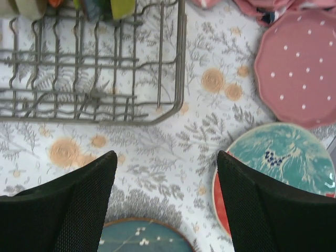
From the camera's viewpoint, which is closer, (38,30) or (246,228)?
(246,228)

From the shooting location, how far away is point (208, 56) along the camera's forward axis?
1.109ft

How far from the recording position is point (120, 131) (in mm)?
328

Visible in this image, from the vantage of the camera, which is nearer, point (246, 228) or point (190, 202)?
point (246, 228)

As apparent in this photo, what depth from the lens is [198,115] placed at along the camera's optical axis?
1.119 ft

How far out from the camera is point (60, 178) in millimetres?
91

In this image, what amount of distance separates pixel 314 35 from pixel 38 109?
465 mm

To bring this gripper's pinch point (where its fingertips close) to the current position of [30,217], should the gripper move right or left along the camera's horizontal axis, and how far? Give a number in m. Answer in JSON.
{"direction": "left", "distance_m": 0.037}

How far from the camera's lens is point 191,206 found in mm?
348

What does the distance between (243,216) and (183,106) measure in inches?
10.02

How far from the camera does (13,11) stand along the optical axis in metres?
0.24

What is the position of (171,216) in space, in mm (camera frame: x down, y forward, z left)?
(147, 344, -5)

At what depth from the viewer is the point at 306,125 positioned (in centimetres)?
34.7

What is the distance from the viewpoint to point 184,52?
1.088 feet

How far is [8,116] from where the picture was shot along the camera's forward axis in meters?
0.31

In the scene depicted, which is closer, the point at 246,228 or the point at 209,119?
the point at 246,228

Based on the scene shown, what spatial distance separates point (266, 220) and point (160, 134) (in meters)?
0.27

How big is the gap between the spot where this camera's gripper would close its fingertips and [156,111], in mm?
190

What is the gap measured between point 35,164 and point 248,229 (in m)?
0.33

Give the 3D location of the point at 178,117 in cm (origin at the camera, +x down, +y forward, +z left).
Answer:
(-1.7, 33.7, -1.6)

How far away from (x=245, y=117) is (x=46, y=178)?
0.34 meters

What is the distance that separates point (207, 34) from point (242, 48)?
0.07 meters

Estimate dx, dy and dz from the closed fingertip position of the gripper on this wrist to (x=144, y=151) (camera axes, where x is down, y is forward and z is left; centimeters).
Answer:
(1.7, 18.5, 3.7)

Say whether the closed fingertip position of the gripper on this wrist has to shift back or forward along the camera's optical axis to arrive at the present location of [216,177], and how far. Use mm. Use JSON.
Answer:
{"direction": "forward", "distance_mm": 172}

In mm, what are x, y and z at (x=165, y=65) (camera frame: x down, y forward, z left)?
(-101, 330, 4)
